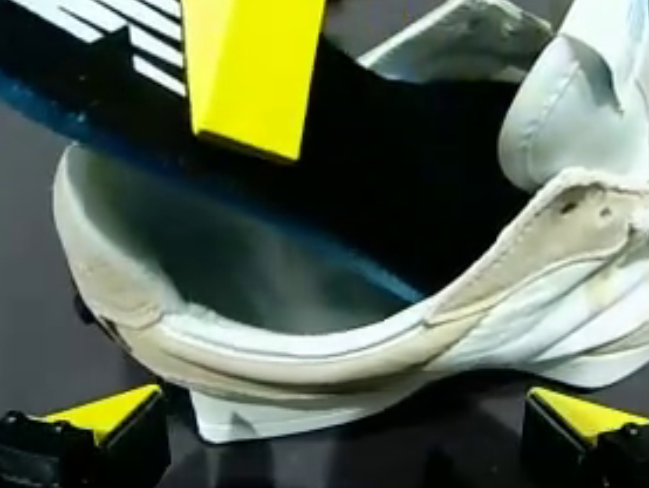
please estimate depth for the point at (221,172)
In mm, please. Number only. 74
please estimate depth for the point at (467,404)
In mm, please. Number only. 181
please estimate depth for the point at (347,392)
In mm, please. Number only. 131
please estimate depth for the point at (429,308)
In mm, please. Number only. 107
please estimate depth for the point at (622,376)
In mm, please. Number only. 169
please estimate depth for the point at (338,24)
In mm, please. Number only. 285
